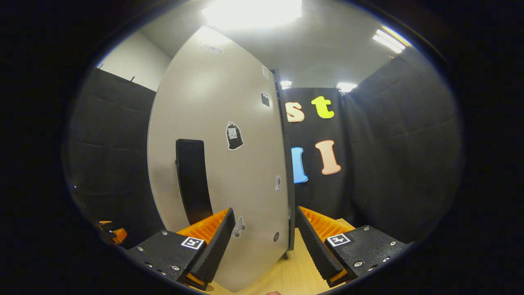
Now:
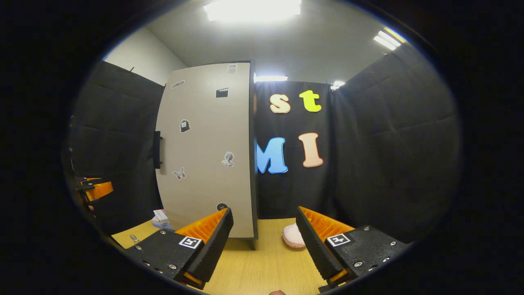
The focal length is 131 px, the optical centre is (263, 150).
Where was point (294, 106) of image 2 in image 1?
[308, 113]
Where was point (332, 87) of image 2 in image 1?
[341, 91]
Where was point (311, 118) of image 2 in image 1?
[325, 125]
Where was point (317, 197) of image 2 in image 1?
[335, 203]
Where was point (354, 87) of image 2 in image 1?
[364, 91]
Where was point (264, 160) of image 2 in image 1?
hidden
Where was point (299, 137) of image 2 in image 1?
[316, 145]
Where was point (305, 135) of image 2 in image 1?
[321, 143]
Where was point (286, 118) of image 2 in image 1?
[301, 127]
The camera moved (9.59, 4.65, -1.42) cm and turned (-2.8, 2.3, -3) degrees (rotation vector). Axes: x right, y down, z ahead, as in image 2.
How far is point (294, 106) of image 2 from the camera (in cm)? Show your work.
Same point in image 1: (308, 113)
Lens distortion: too large to triangulate
Depth by eye ≈ 107.3 cm
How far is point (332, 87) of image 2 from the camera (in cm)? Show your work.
Same point in image 1: (341, 91)
Lens distortion: too large to triangulate
Depth by eye ≈ 109.5 cm
